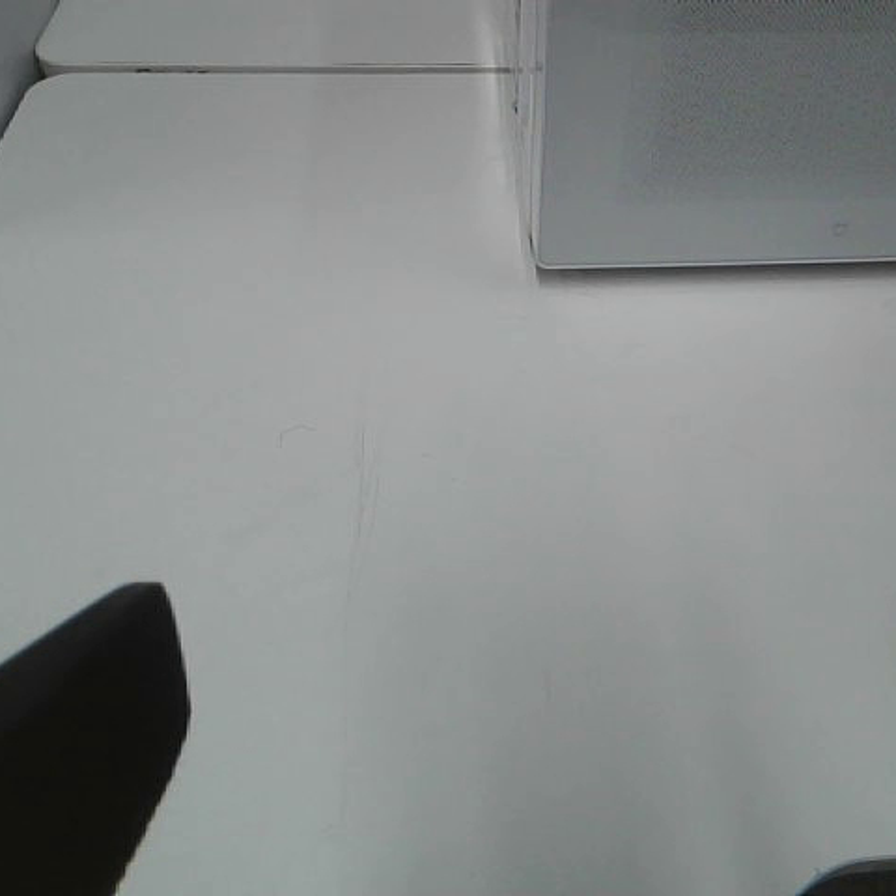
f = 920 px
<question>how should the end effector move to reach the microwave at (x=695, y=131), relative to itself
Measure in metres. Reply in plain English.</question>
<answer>In gripper coordinates, the offset from the fingertips to the microwave is 0.077 m right, 0.037 m up and 0.378 m forward.</answer>
